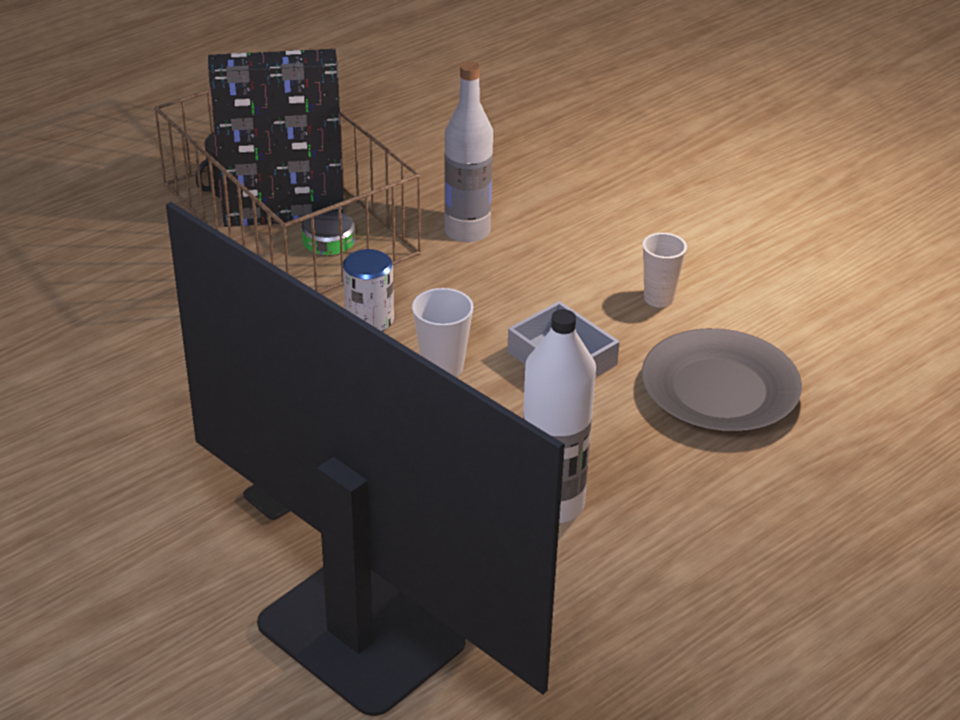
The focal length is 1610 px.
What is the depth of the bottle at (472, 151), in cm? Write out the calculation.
Actual size ≈ 7.4 cm
Opposite edges: (445, 150), (492, 152)
Size in pixels = sqrt((492 - 445)^2 + (152 - 150)^2) = 47 px
Distance = focal length * actual size / size in pixels = 1610 * 7.4 / 47 = 253.5 cm
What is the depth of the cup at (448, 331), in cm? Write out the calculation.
Actual size ≈ 7.7 cm
Opposite edges: (415, 326), (468, 335)
Size in pixels = sqrt((468 - 415)^2 + (335 - 326)^2) = 54 px
Distance = focal length * actual size / size in pixels = 1610 * 7.7 / 54 = 229.6 cm
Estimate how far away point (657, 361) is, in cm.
236.2
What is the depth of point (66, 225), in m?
2.633
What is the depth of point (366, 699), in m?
1.879
